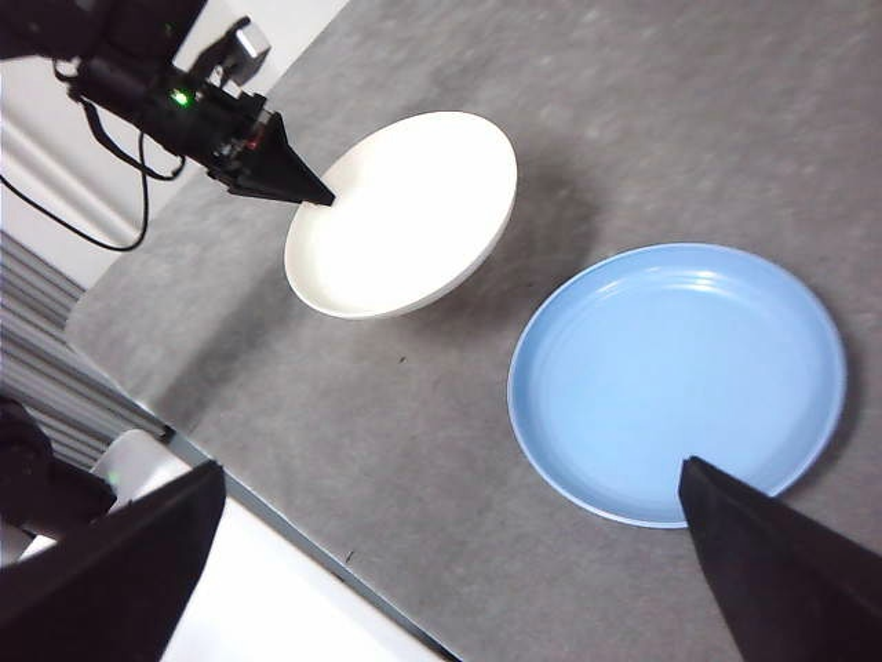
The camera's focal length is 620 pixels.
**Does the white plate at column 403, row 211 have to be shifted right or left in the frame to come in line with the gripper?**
right

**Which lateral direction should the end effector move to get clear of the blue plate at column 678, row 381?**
left

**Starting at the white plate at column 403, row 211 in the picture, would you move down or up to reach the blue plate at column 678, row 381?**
down

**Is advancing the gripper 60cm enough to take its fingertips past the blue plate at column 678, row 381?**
yep

